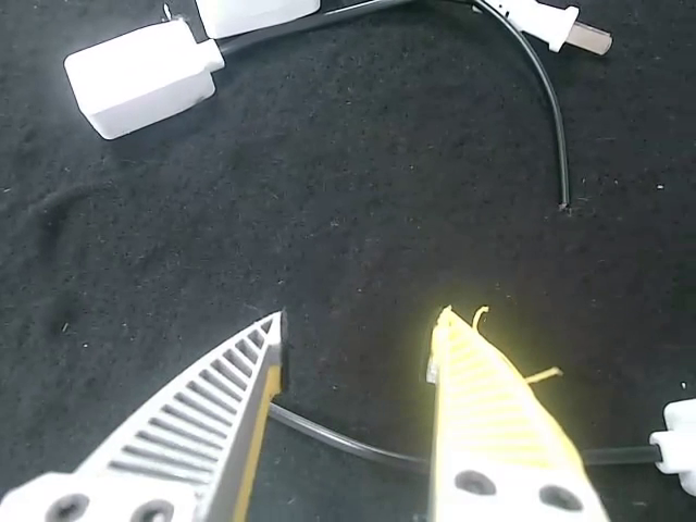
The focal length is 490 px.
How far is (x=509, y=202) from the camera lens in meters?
0.180

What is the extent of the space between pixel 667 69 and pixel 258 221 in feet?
0.550

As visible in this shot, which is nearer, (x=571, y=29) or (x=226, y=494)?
(x=226, y=494)

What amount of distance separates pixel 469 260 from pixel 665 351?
2.69 inches

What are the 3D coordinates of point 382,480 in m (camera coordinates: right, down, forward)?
(0.015, 0.072, 0.157)

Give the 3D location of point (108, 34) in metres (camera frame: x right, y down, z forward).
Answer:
(-0.098, -0.094, 0.214)

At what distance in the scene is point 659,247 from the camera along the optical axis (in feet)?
0.562

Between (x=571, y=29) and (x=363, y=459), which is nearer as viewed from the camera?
(x=363, y=459)

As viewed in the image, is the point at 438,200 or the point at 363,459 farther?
the point at 438,200

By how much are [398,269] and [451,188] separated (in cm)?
3.7

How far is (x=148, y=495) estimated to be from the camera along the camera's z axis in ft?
0.233

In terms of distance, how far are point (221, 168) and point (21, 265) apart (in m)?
0.083

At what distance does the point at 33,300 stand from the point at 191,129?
87 millimetres

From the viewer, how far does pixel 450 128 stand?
0.190m

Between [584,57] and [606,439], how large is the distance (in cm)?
14.1

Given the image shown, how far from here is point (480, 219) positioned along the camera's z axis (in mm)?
179

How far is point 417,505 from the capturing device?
15.4 centimetres

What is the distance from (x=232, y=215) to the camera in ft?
0.610

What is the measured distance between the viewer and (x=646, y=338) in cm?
16.3

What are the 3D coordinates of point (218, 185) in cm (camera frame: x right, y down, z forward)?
(-4.5, -2.6, 19.0)

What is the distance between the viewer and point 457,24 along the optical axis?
0.665 ft

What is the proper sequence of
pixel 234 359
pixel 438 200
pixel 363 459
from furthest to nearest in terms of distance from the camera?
pixel 438 200 → pixel 363 459 → pixel 234 359

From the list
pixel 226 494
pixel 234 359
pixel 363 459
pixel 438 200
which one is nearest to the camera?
pixel 226 494
